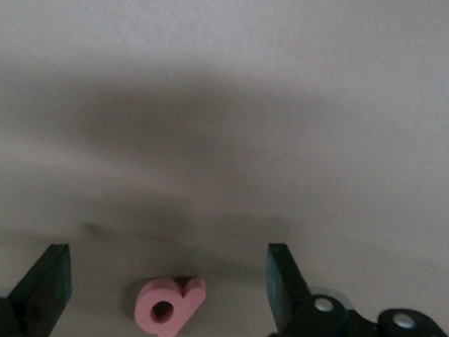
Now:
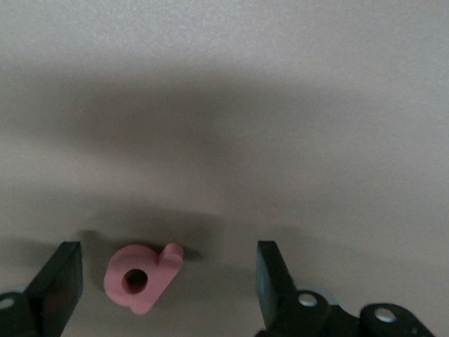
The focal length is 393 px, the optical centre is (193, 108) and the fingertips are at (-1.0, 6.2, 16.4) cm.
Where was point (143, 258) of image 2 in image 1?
[170, 292]
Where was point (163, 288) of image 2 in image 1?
[187, 317]
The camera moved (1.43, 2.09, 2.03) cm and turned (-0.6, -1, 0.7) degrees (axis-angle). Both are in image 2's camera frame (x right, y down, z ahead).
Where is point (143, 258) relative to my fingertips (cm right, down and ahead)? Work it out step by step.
Same point in image 1: (170, 292)
Lens distortion: small
Corrected for the turn = (170, 292) rotated by (0.6, 1, -0.7) degrees = (179, 287)
Shift in x = 179 − 143 = 36 px
Pixels from centre = 179 − 193 = -14 px
Depth = (focal length × move right − pixels from centre × move ahead) / shift = (393 × 1.43 − (-14) × 2.03) / 36 = (561.99 − (-28.42)) / 36 = 590.41 / 36 = 16.4 cm
Right of the camera = (x − centre x) × depth / focal length = (143 − 193) × 16.4 / 393 = -2.1 cm
Down from the camera = (y − centre y) × depth / focal length = (258 − 108) × 16.4 / 393 = 6.3 cm
From the fingertips = (right, down, depth) − fingertips = (-2.1, 6.3, 16.4) − (-1.0, 6.2, 16.4) = (-1.1, 0.1, 0.0) cm
If I closed now, would that point be between the fingertips? yes
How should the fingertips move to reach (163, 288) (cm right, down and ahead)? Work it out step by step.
Same point in image 1: (187, 317)
Lens distortion: small
Corrected for the turn = (187, 317) rotated by (0.6, 1, -0.7) degrees = (196, 312)
Shift in x = 196 − 163 = 33 px
Pixels from centre = 196 − 193 = 3 px
Depth = (focal length × move right − pixels from centre × move ahead) / shift = (393 × 1.43 − 3 × 2.03) / 33 = (561.99 − 6.09) / 33 = 555.9 / 33 = 16.8 cm
Right of the camera = (x − centre x) × depth / focal length = (163 − 193) × 16.8 / 393 = -1.3 cm
Down from the camera = (y − centre y) × depth / focal length = (288 − 108) × 16.8 / 393 = 7.7 cm
From the fingertips = (right, down, depth) − fingertips = (-1.3, 7.7, 16.8) − (-1.0, 6.2, 16.4) = (-0.3, 1.5, 0.4) cm
If I closed now, would that point be between the fingertips? maybe
